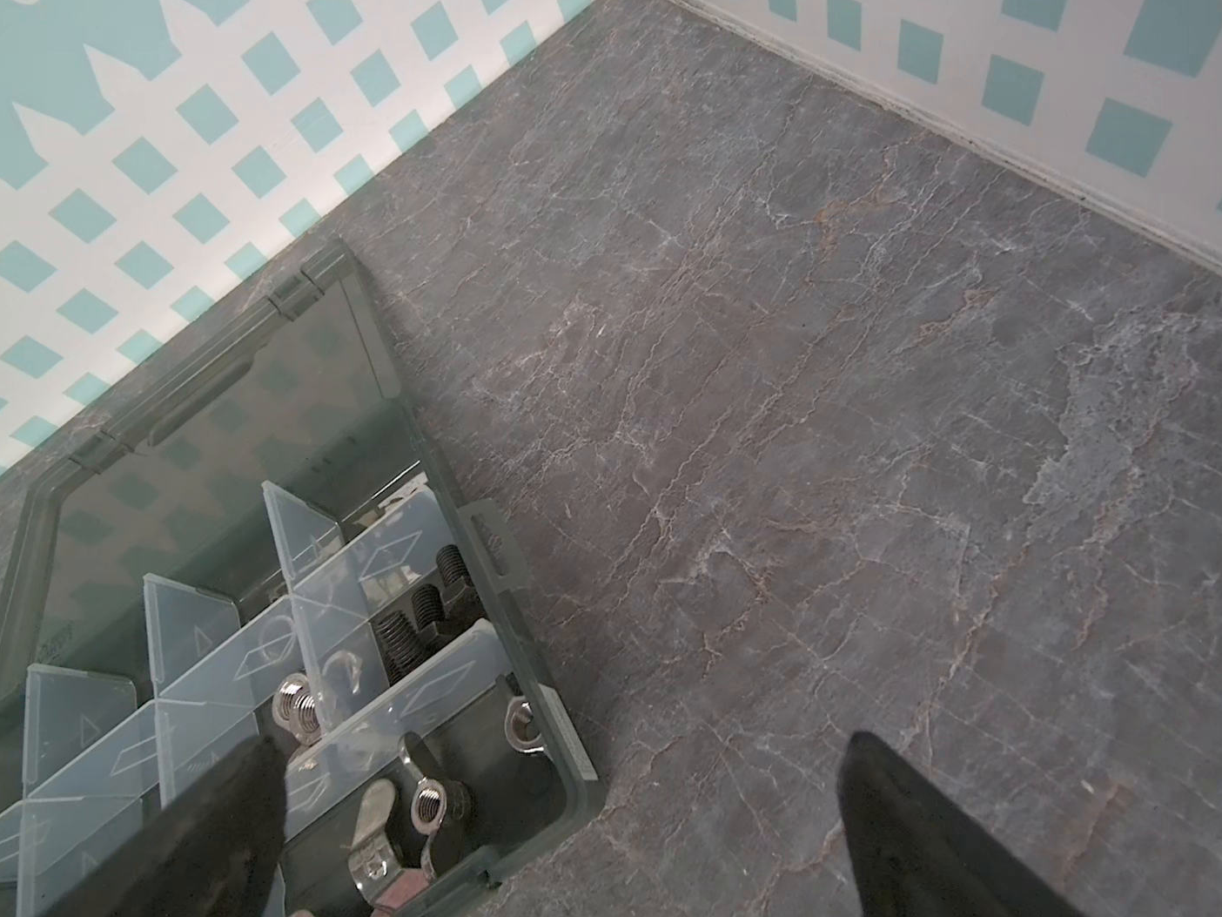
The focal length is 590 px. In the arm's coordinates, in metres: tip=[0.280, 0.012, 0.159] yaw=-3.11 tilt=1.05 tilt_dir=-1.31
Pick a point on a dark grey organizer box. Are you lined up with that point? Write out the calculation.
Dark grey organizer box: at (231, 459)
Going straight down, the gripper lands at: (711, 799)
Error right in the image ≈ -0.293 m
Error up in the image ≈ 0.191 m
Image right, in the arm's axes = (cos(yaw), sin(yaw)) = (cos(-3.11), sin(-3.11)) = (-1.000, -0.032)
Image up, in the arm's axes = (-sin(yaw), cos(yaw)) = (0.032, -1.000)
Move = error right · image right + error up · image up = -0.293 · (-1.000, -0.032) + 0.191 · (0.032, -1.000) = (0.299, -0.182) m
New position = tip + move = (0.280, 0.012) + (0.299, -0.182) = (0.579, -0.170) m
Distance to move = √(0.299² + (-0.182)²) = 0.350 m
Lined up (within 0.02 m)? 0.350 ≥ 0.02, so no
